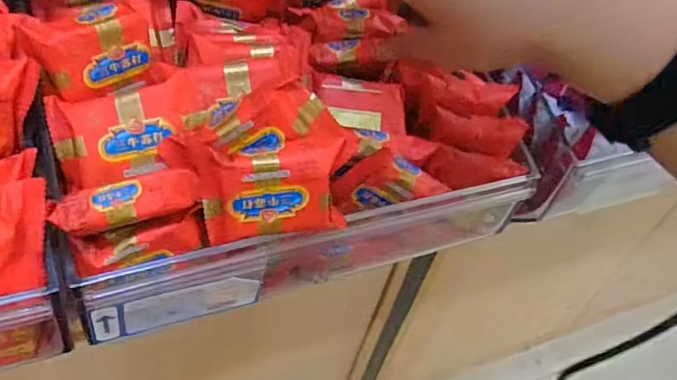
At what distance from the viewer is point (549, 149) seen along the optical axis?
411 millimetres

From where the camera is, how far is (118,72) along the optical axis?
0.945 ft

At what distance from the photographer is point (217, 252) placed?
0.282 metres

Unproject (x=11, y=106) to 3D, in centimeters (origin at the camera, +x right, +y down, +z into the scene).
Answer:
(-16.4, -4.2, 25.0)

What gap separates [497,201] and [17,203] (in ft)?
0.969

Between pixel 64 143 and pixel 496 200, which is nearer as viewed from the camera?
pixel 64 143

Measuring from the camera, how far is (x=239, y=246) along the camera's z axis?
0.287 m

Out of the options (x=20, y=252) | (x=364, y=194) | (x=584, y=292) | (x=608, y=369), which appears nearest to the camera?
(x=20, y=252)

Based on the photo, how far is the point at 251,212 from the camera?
0.272 metres

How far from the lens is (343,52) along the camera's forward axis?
377mm

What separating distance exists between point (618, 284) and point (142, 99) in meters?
0.740

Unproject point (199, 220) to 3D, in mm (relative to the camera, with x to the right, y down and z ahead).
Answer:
(-74, 16, 275)

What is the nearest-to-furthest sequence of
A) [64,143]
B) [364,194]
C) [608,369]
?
[64,143]
[364,194]
[608,369]

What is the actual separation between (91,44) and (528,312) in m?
0.860

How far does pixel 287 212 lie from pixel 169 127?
78 mm

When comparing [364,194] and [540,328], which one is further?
[540,328]

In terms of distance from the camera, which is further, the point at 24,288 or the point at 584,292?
the point at 584,292

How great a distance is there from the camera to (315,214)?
0.921ft

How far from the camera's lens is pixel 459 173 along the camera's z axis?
351 millimetres

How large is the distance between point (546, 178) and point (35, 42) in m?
0.350

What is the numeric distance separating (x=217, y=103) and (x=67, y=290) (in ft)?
0.408

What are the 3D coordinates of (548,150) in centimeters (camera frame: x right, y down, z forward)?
(15.0, -2.9, 41.2)

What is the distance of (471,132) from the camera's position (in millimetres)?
349
